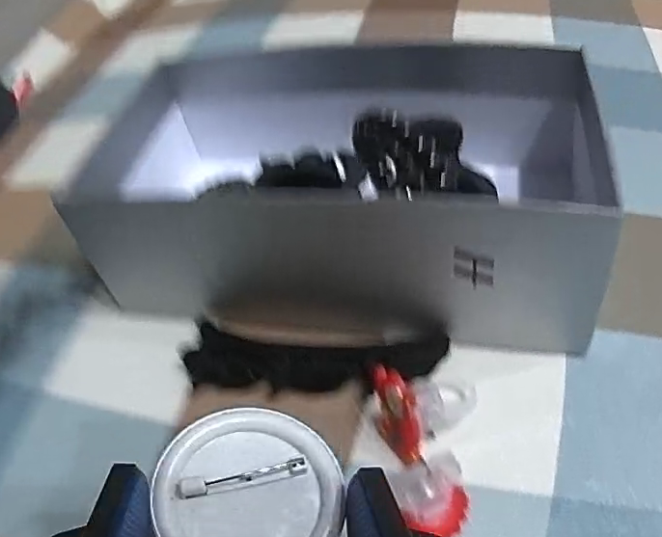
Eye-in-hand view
From the viewpoint of this photo, the open grey box at (x=360, y=248) is 17.6cm away.
The range from the camera to the point at (x=350, y=14) is 39.5cm.
Given the point at (x=529, y=190) and the point at (x=285, y=295), the farther one from the lens is the point at (x=529, y=190).
The point at (x=209, y=344) sits 20.6cm from the camera.
In the depth comparison of the point at (x=328, y=422) and the point at (x=19, y=344), the closer one is the point at (x=328, y=422).
The camera sees the point at (x=653, y=256) at a depth of 21.2cm.
